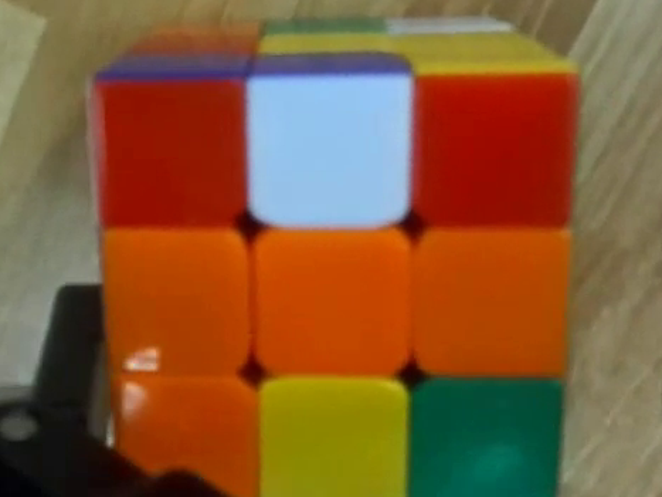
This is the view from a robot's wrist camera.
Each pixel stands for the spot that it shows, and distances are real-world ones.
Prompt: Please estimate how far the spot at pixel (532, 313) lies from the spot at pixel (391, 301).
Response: 0.017 m

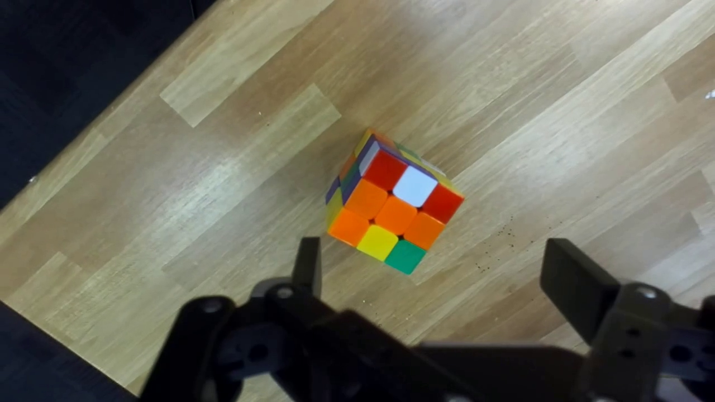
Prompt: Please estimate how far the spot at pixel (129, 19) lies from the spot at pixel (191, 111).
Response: 0.832 m

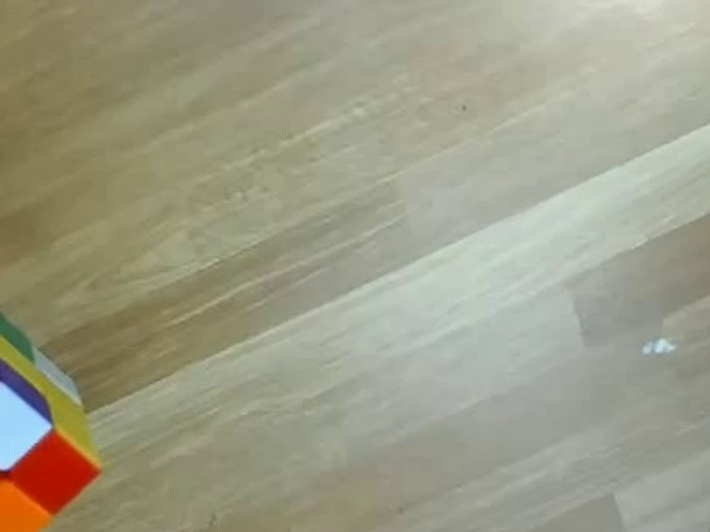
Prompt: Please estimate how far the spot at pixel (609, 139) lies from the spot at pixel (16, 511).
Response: 0.205 m

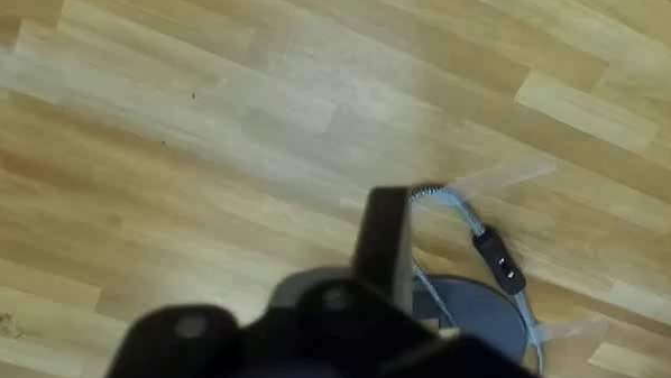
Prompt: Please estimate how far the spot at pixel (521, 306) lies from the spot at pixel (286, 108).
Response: 0.255 m

